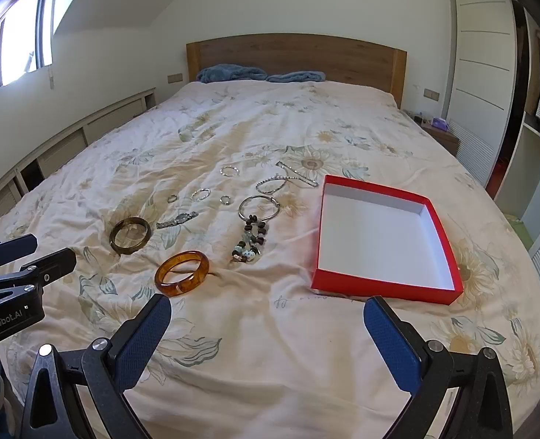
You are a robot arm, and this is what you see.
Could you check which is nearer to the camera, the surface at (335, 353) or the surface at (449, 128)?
the surface at (335, 353)
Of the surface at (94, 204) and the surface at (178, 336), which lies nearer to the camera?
the surface at (178, 336)
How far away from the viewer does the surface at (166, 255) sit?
30.2 centimeters
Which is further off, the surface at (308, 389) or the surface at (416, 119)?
the surface at (416, 119)
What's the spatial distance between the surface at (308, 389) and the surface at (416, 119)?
201.9 centimeters
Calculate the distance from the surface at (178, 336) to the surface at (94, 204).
37.0 centimeters
